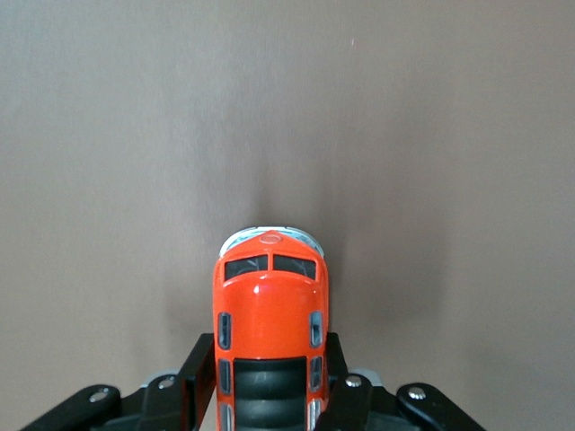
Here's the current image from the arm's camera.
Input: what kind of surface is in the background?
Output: It's a plain, smooth grey-beige surface.
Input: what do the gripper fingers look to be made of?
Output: black plastic, with metal screws
Input: From where this photo was taken, how far away is pixel column 350, row 72 (cm)? Round it.
Output: Seen from the camera, pixel column 350, row 72 lies at a depth of 16 centimeters.
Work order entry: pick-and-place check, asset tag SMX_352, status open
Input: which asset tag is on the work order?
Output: SMX_352
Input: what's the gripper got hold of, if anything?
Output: an orange toy vehicle
Input: What distance is the bus at pixel column 269, row 301 from the camera at (cm)? Round it.
Output: The estimated depth of the bus at pixel column 269, row 301 from the camera is 12 centimeters.
Input: Depth estimate for pixel column 223, row 282, please. Use cm. Round it.
Output: Relative to the camera, pixel column 223, row 282 sits at a depth of 13 centimeters.
